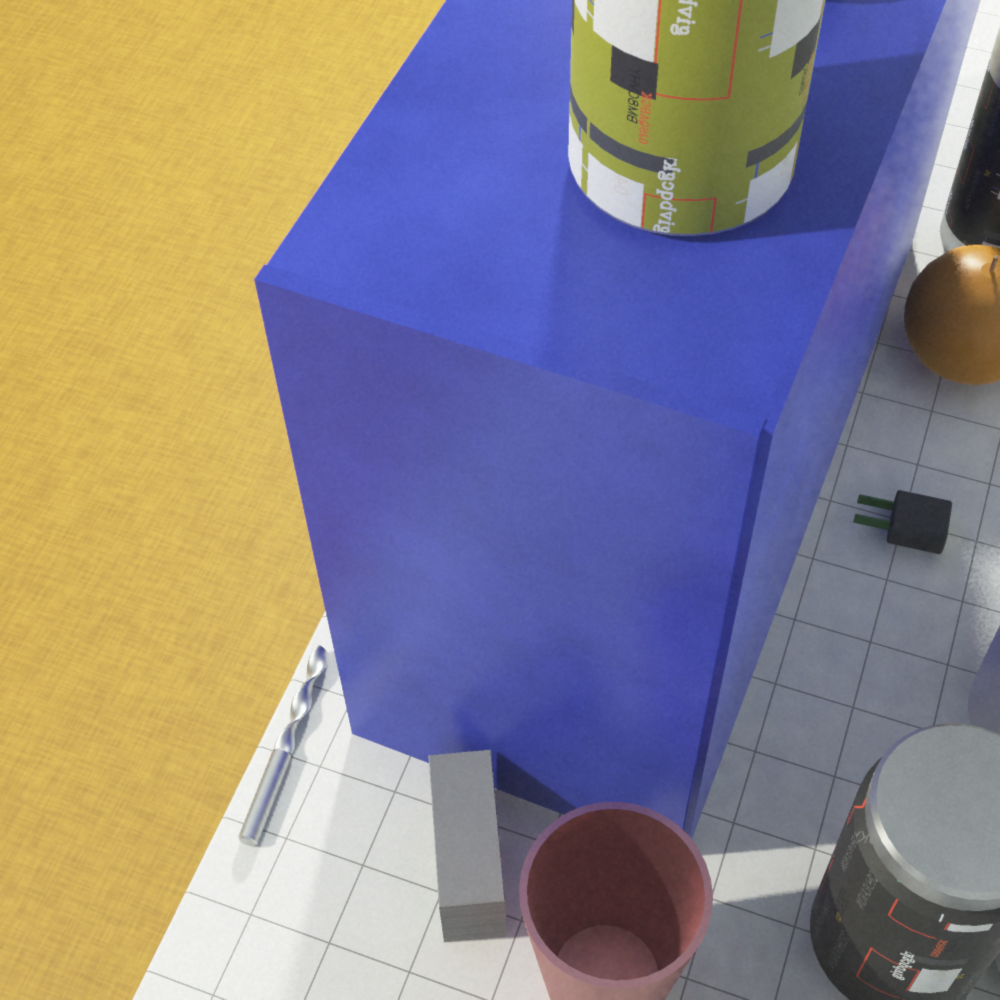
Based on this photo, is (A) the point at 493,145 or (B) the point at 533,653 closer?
(A) the point at 493,145

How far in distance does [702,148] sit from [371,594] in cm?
24.5

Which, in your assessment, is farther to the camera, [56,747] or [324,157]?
[324,157]

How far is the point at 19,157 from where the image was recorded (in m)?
1.999

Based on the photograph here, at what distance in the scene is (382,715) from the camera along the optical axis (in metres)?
0.721

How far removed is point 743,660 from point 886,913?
12.1 centimetres

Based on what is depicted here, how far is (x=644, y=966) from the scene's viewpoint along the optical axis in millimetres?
683

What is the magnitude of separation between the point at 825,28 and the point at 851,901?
33.0 cm

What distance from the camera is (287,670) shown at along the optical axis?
5.149 ft

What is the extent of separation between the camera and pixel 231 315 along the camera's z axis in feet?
6.036

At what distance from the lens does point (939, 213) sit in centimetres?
94.3

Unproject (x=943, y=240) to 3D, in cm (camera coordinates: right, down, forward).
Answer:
(26.2, -15.3, 92.7)

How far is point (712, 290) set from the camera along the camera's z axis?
1.595 ft

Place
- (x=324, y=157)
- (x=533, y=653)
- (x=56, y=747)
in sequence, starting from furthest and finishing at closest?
(x=324, y=157) > (x=56, y=747) > (x=533, y=653)

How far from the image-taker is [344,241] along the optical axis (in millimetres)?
501

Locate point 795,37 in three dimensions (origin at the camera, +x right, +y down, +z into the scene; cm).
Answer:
(8.3, -13.0, 44.2)

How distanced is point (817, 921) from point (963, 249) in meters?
0.374
